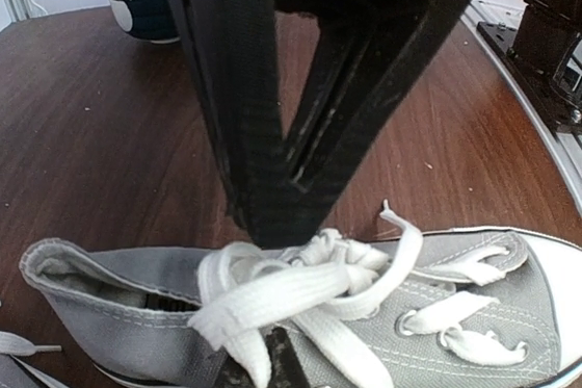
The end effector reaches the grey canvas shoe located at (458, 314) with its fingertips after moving 6.4 cm to the right, 0.2 cm up and 0.3 cm forward.
